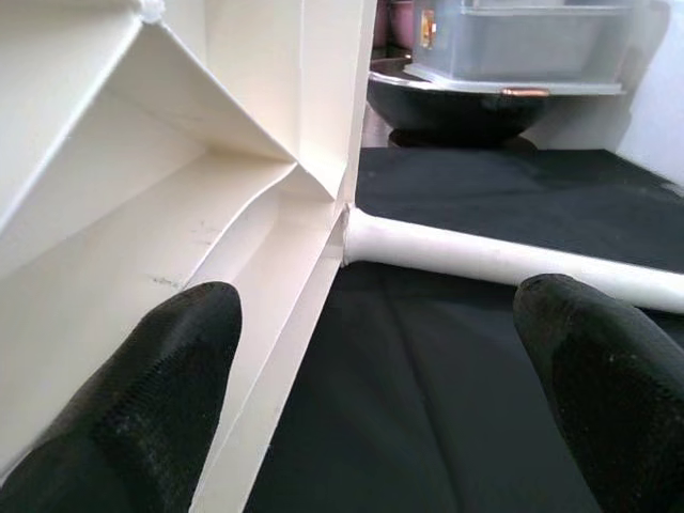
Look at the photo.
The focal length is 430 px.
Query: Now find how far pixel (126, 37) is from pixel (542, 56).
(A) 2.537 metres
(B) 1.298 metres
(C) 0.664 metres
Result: (C) 0.664 metres
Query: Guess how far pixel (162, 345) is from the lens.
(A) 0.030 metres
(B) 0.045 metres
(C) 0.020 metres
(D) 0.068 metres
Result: (D) 0.068 metres
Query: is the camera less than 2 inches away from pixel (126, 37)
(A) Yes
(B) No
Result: (B) No
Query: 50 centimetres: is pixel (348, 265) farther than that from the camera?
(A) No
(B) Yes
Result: (A) No
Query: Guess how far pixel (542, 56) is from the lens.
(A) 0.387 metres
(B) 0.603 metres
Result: (B) 0.603 metres
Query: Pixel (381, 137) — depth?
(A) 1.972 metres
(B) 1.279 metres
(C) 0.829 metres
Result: (C) 0.829 metres
